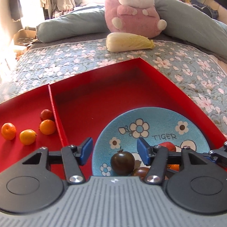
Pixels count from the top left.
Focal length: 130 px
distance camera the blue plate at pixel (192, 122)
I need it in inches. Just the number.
9.1
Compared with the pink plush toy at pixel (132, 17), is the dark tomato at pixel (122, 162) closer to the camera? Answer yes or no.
yes
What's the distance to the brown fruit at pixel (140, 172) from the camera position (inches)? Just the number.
6.6
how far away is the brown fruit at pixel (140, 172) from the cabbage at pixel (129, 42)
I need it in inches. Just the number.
18.1
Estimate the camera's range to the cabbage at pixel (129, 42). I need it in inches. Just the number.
17.9
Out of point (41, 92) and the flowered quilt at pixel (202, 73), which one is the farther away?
flowered quilt at pixel (202, 73)
